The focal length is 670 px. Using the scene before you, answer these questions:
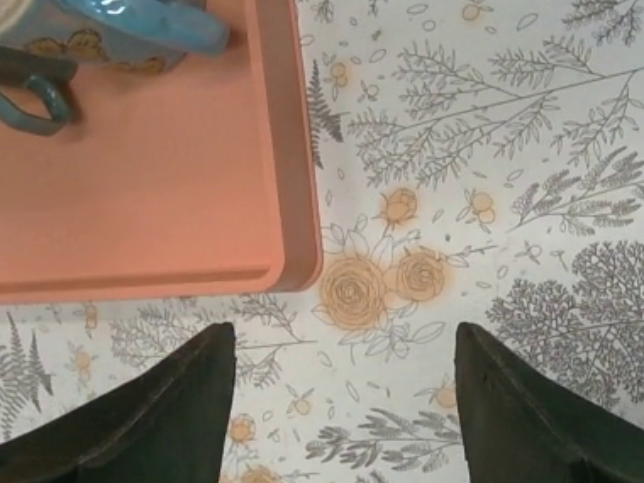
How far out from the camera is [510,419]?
0.10 metres

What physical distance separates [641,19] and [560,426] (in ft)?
0.92

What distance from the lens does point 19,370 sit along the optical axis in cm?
49.7

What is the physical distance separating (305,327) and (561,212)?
0.16 metres

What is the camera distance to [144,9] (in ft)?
0.98

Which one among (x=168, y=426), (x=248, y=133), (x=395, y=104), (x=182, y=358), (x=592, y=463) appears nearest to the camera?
(x=592, y=463)

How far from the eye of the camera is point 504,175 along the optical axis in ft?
1.10

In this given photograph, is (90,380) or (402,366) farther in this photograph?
(90,380)

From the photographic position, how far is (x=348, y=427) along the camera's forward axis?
15.09 inches

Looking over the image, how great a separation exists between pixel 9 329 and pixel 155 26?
0.30 m

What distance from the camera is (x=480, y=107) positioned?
33.9 centimetres

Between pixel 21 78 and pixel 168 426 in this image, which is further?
pixel 21 78

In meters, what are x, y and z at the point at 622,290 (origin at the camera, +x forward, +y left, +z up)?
(0.315, -0.146, -0.024)

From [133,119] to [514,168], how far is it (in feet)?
0.76

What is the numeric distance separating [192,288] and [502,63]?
210 millimetres

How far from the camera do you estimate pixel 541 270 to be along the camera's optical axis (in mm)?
331

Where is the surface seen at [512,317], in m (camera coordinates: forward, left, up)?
(0.339, -0.098, -0.039)

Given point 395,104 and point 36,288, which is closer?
point 395,104

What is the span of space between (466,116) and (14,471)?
0.31 metres

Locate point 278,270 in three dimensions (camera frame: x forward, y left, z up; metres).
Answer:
(0.353, 0.023, -0.015)

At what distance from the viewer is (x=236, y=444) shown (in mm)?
418

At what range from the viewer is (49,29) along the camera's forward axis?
312 millimetres

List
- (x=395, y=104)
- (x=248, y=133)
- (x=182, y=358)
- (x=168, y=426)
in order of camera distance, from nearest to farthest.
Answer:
(x=168, y=426) → (x=182, y=358) → (x=395, y=104) → (x=248, y=133)
